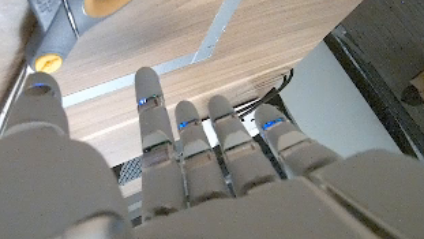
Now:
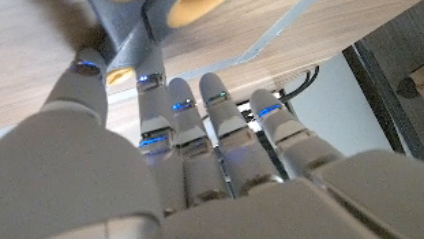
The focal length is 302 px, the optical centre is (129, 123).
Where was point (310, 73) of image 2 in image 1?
[286, 75]
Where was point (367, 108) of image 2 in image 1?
[374, 119]
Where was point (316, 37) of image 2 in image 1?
[272, 34]
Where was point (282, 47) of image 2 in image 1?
[237, 44]
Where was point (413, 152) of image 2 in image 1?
out of view
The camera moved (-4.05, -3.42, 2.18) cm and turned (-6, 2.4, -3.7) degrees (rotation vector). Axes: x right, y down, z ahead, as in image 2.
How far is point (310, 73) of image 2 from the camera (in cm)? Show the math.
In image 1: (286, 75)
Lens distortion: small
With the camera's turn undone = (286, 75) rotated by (6, -2.4, 3.7) degrees = (277, 53)
Parallax in x = 277 - 310 = -33 px
Pixels from centre = 277 - 129 = 148 px
Depth = (focal length · move right - pixels from centre · move ahead) / parallax = (302 · (-4.05) - 148 · 2.18) / (-33) = (-1223.1 - 322.64) / (-33) = -1545.74 / (-33) = 46.8 cm
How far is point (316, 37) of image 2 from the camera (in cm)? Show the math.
In image 1: (272, 34)
Lens distortion: small, but non-square pixels can throw off triangulation
Depth ≈ 29.8 cm
